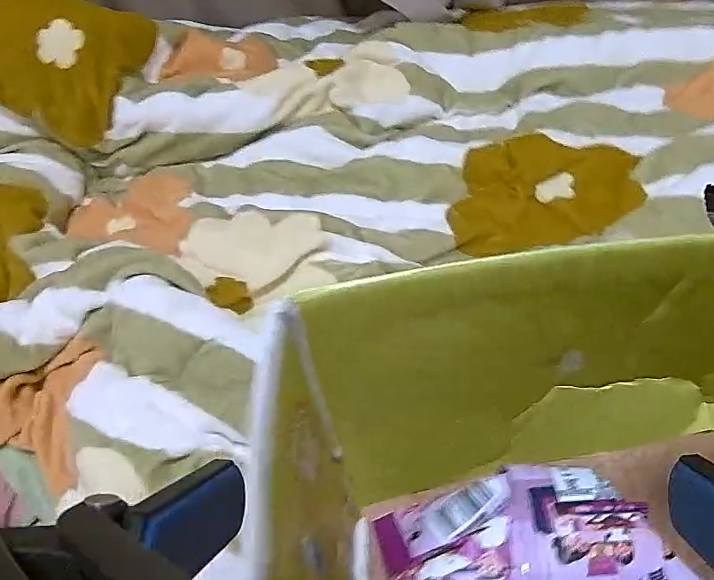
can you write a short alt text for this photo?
a gripper's view over an open green box holding purple and pink packets, with a striped, flower-patterned fabric behind it.
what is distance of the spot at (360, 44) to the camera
1013 millimetres
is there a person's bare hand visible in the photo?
no, there's no bare hand in view.
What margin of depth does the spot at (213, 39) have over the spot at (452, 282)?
792 millimetres
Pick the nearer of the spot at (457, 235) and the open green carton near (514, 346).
the open green carton near (514, 346)
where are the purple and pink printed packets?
they're lying inside the open box with the green interior.
